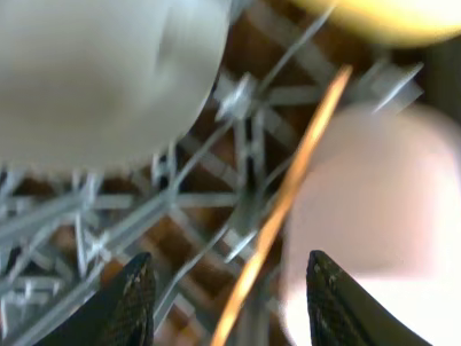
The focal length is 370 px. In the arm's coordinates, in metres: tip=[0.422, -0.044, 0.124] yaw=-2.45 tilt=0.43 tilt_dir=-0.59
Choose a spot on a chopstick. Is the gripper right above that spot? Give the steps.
Chopstick: at (286, 203)
Going straight down, the gripper lands at: (246, 225)
Error right in the image ≈ 0.014 m
Error up in the image ≈ 0.004 m
Image right, in the arm's axes = (cos(yaw), sin(yaw)) = (cos(-2.45), sin(-2.45)) = (-0.770, -0.638)
Image up, in the arm's axes = (-sin(yaw), cos(yaw)) = (0.638, -0.770)
Move = error right * image right + error up * image up = 0.014 * (-0.770, -0.638) + 0.004 * (0.638, -0.770) = (-0.008, -0.012) m
New position = tip + move = (0.422, -0.044) + (-0.008, -0.012) = (0.414, -0.056) m
Length of the move = sqrt((-0.008)^2 + (-0.012)^2) = 0.014 m
Lined up (within 0.02 m)? 0.014 < 0.02, so yes
